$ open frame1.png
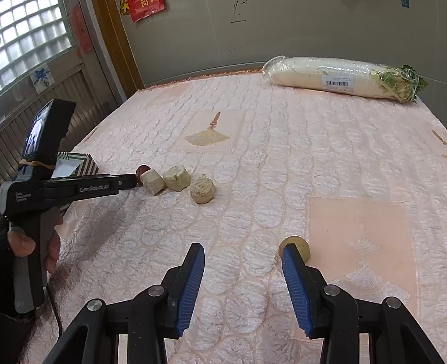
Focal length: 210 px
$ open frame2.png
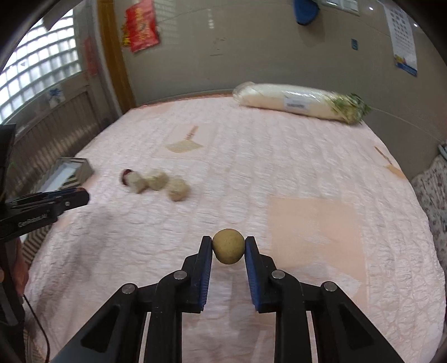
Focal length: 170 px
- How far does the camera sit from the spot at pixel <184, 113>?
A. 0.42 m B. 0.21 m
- A
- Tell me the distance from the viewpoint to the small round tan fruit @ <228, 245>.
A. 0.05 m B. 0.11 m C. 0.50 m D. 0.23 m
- B
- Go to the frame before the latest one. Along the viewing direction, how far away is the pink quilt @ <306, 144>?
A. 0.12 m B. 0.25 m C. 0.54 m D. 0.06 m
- B
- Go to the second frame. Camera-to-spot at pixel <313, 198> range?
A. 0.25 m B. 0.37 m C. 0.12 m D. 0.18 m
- D
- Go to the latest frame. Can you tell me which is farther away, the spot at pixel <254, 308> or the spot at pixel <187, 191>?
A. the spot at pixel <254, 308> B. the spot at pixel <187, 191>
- B
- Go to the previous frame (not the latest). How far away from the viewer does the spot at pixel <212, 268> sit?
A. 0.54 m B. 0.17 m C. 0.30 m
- B
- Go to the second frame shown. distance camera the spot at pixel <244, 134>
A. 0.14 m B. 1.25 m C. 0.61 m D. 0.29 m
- D
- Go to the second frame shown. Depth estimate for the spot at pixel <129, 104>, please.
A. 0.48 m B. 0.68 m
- B
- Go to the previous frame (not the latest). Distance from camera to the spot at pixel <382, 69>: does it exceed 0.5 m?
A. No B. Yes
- A
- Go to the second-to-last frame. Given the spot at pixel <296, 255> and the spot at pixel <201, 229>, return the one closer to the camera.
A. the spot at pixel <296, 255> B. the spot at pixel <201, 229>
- A
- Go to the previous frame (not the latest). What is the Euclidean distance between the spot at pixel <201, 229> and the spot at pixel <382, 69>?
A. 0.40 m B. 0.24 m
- A
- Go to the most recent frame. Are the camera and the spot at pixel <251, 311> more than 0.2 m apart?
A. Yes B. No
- B
